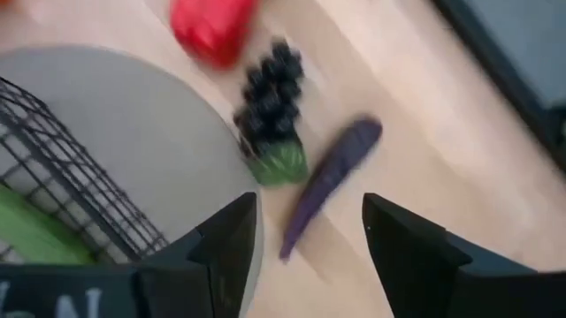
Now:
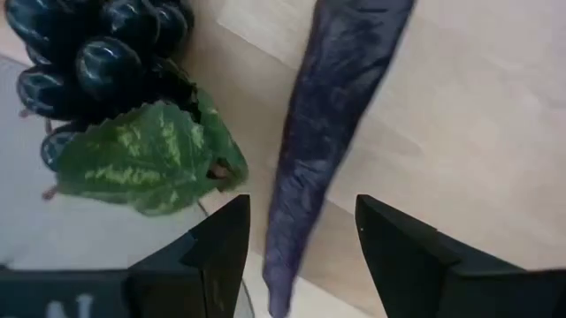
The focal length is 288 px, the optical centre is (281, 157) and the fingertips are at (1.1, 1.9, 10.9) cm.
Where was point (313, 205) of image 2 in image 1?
[320, 201]
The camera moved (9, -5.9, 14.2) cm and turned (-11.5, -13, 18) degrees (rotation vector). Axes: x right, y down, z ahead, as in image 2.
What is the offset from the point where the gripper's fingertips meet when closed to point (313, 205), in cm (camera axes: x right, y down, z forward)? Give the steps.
Match in image 1: (320, 201)
Lens distortion: small
With the camera's turn undone = (320, 201) rotated by (11.5, 13, -18) degrees = (392, 119)
Disparity in y = 119 − 205 = -86 px
Pixels from centre = 119 − 157 = -38 px
Depth = (focal length × move down − pixels from centre × move ahead) ÷ disparity = (288 × (-5.9) − (-38) × 14.2) ÷ (-86) = (-1699.2 − (-539.6)) ÷ (-86) = -1159.6 ÷ (-86) = 13.5 cm
Right of the camera = (x − centre x) × depth ÷ focal length = (313 − 281) × 13.5 ÷ 288 = 1.5 cm
Down from the camera = (y − centre y) × depth ÷ focal length = (205 − 157) × 13.5 ÷ 288 = 2.2 cm
From the fingertips = (right, down, depth) − fingertips = (1.5, 2.2, 13.5) − (1.1, 1.9, 10.9) = (0.4, 0.3, 2.6) cm
Would the fingertips close on that exact spot? no
